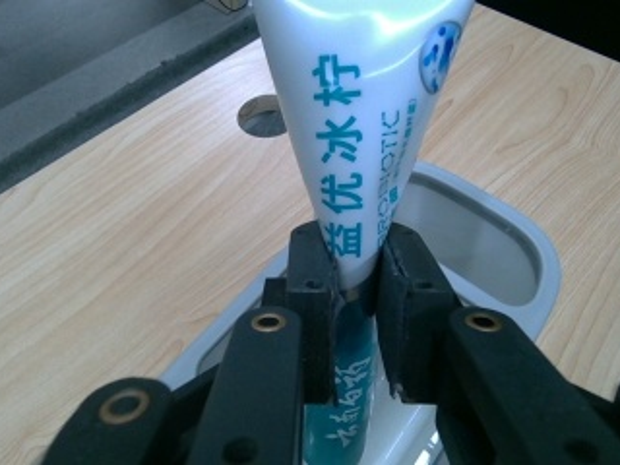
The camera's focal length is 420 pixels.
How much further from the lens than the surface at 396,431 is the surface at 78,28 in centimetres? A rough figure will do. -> 124cm
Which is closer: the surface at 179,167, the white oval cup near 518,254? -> The white oval cup near 518,254
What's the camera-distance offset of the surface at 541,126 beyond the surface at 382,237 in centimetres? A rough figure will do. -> 23cm
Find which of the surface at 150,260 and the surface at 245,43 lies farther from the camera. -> The surface at 245,43
